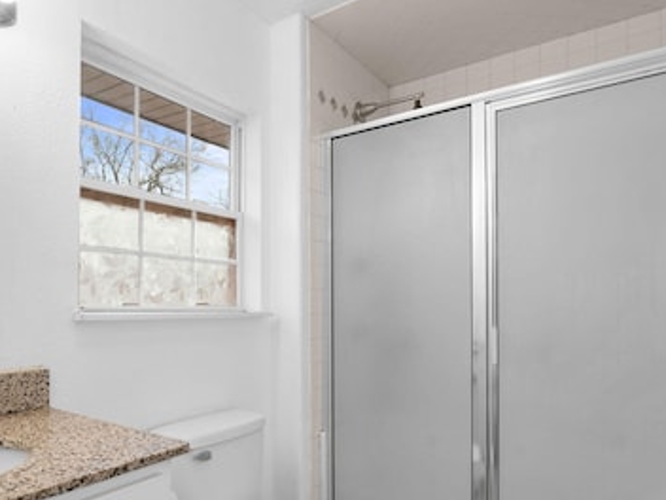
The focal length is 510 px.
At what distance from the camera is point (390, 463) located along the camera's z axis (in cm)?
207

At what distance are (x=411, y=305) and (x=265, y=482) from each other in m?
0.98

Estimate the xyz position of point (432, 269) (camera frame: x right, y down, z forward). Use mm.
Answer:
(359, 87, 2074)

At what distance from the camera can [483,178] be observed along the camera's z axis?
79.5 inches

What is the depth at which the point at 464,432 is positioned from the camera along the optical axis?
1942 mm

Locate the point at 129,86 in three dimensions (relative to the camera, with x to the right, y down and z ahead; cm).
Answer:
(-74, -58, 178)

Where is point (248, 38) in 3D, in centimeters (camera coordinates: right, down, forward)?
(-38, -90, 225)

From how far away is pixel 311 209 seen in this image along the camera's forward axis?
89.7 inches

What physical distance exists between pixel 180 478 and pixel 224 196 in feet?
3.94

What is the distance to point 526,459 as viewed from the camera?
1.85 m

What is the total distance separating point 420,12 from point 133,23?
4.02ft

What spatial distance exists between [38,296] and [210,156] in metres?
1.05

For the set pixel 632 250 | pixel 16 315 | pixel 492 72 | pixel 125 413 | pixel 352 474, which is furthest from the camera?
pixel 492 72

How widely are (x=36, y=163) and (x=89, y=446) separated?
0.82 metres

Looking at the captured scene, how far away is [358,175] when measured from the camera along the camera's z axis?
226 centimetres

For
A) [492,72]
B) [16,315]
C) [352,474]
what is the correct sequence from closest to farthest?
[16,315], [352,474], [492,72]

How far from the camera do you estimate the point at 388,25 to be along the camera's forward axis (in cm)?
243

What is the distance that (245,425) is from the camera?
1758 mm

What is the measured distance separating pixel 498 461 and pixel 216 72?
179cm

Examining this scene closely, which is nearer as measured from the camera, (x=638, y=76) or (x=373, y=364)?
(x=638, y=76)

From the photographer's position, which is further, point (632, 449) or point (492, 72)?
point (492, 72)

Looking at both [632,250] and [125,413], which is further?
[632,250]

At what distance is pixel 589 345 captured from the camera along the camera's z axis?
180cm
